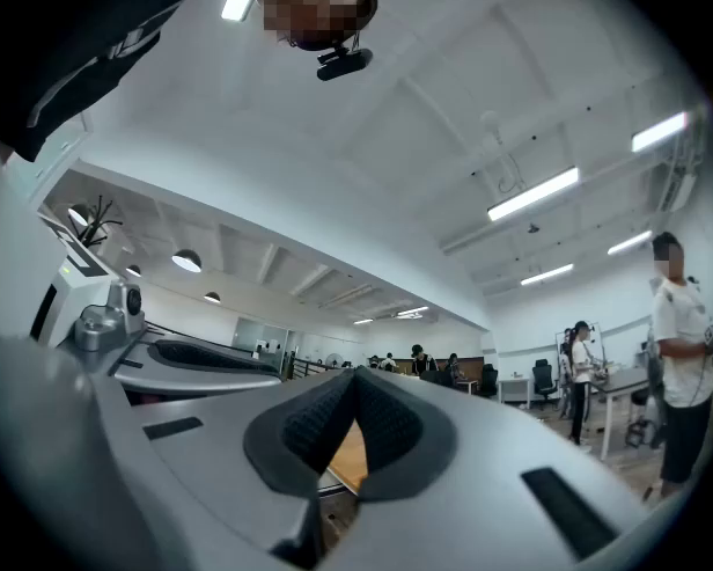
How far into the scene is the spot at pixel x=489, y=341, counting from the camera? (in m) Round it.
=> 4.12 meters
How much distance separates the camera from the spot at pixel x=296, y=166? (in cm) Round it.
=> 181 centimeters
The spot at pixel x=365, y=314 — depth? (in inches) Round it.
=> 242 inches
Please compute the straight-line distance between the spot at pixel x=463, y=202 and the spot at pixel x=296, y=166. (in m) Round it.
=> 2.52 meters
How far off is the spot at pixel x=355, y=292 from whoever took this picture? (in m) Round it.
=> 5.19 meters
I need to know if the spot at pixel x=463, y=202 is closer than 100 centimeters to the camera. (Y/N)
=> N
